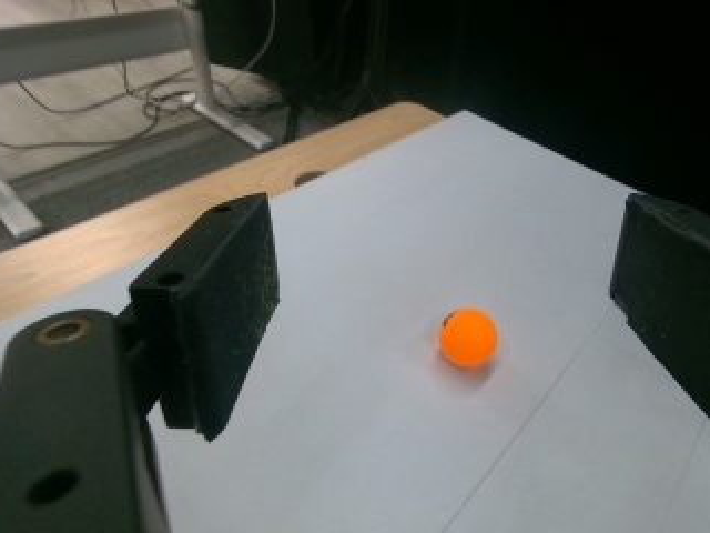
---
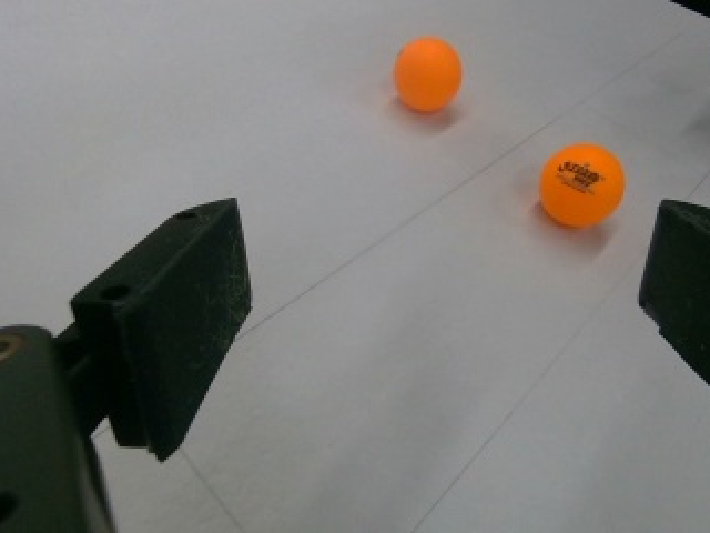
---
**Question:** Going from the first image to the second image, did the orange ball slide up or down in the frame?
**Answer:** up

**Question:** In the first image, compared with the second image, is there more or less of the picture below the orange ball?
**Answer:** less

